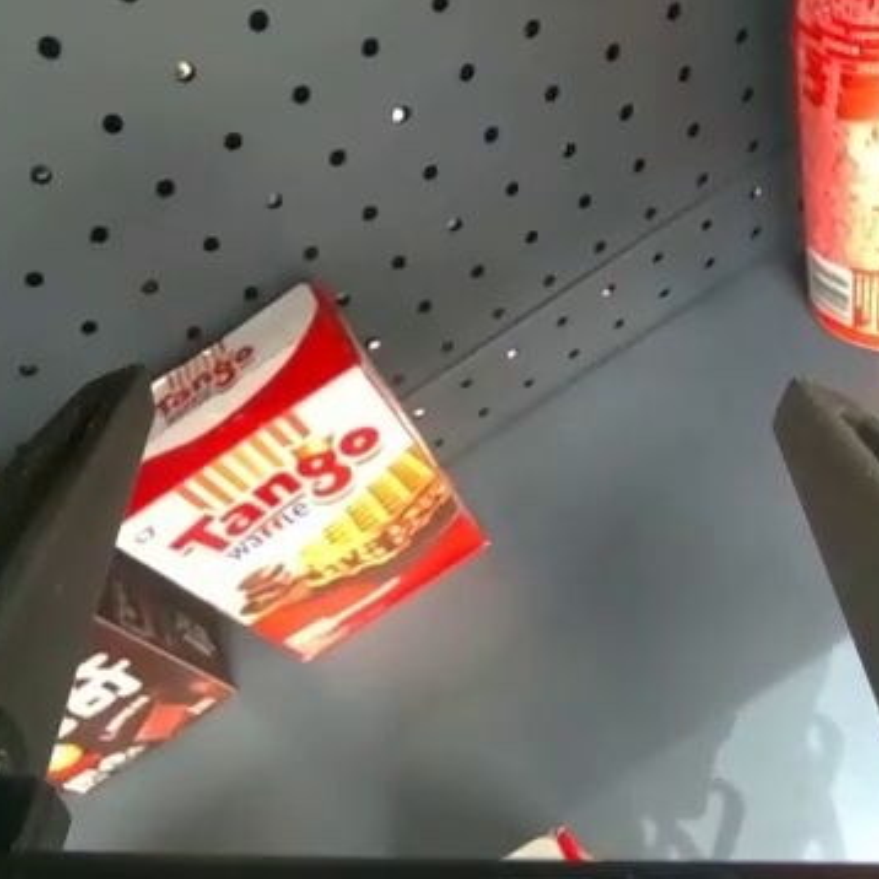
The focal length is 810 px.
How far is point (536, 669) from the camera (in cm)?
31.5
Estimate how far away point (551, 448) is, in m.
0.364
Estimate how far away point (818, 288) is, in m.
0.324
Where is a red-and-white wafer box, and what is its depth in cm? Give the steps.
Position in the image: (298, 519)
Opposite edges: (158, 570), (399, 409)
Apparent size = √((399 − 158)² + (570 − 409)²) = 290 px
True size ≈ 9.8 cm
Depth = focal length × true size / apparent size = 810 × 9.8 / 290 = 27.4 cm
